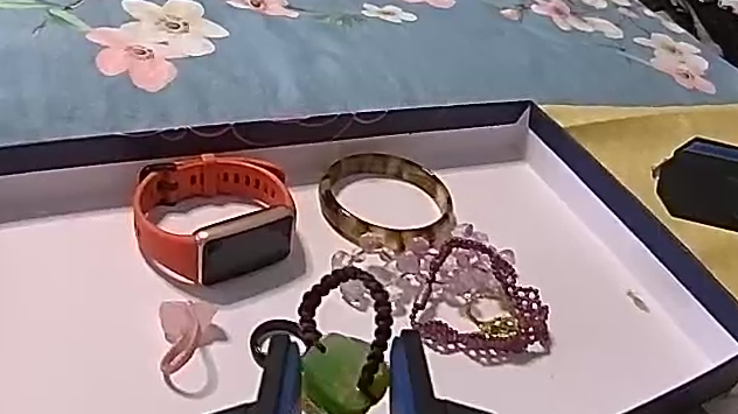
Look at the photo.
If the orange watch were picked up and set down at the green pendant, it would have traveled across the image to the right.
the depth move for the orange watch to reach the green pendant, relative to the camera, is closer
